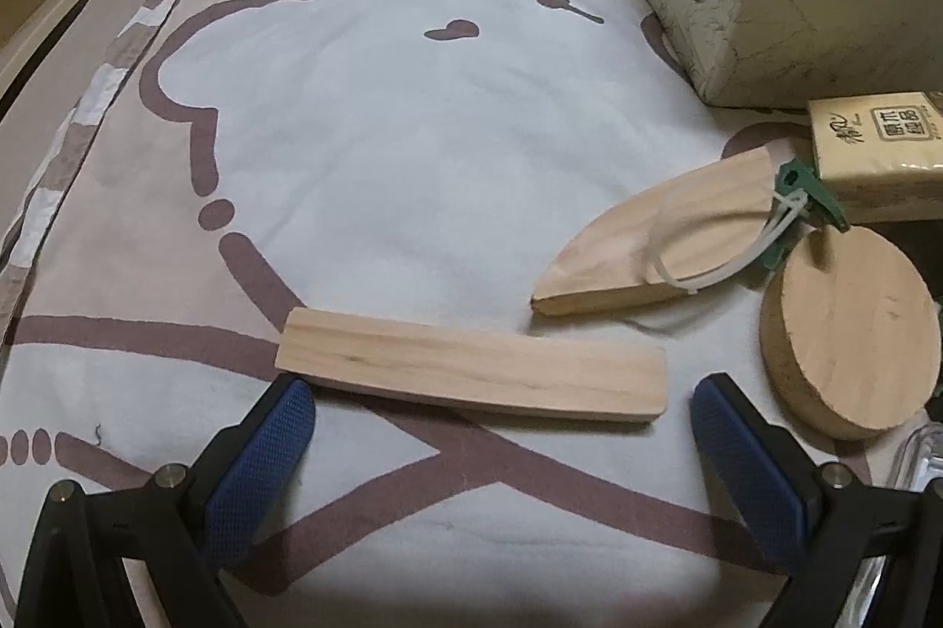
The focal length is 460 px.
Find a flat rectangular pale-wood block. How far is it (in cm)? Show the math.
Location: (471, 366)
Edge pixels: (468, 409), (476, 331)
Apparent size = sqrt((476 - 468)^2 + (409 - 331)^2) = 78 px
Actual size: about 1.9 cm
Depth = focal length * actual size / apparent size = 460 * 1.9 / 78 = 11.2 cm
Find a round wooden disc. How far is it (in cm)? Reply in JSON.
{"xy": [853, 330], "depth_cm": 9.8}
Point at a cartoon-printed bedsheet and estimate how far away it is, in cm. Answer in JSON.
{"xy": [371, 128], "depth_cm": 15.8}
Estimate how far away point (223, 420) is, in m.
0.097
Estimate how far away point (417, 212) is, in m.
0.139
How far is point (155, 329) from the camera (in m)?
0.108
